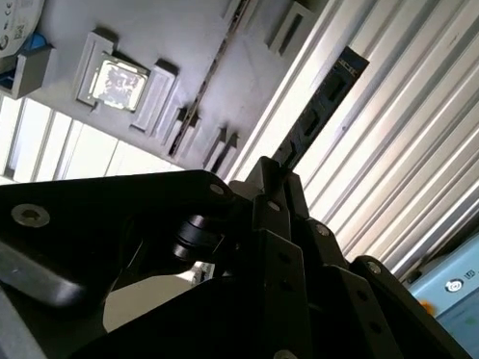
Along its longest axis, how long is the ram? Measure in inches. Number only. 1.9
Which is farther out, the ribbed table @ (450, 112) or the ram? ribbed table
